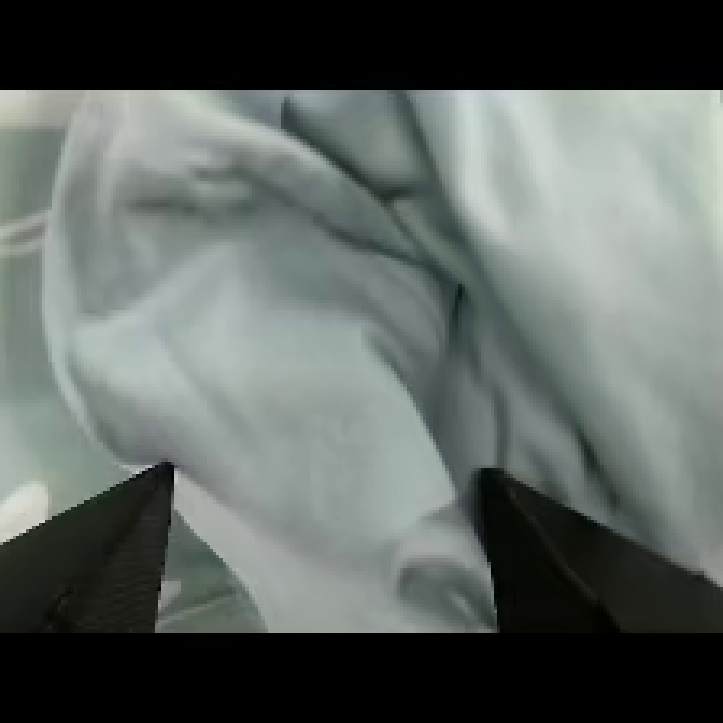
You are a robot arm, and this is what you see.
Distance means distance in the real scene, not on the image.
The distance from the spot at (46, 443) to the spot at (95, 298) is 42 millimeters.
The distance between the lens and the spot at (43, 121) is 145 millimeters.
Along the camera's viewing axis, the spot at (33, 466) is 175 millimeters out.
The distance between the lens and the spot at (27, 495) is 177 millimeters.
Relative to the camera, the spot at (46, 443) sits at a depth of 174 millimeters.
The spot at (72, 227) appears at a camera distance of 148 millimeters.
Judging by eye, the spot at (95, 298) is 152 millimeters from the camera.
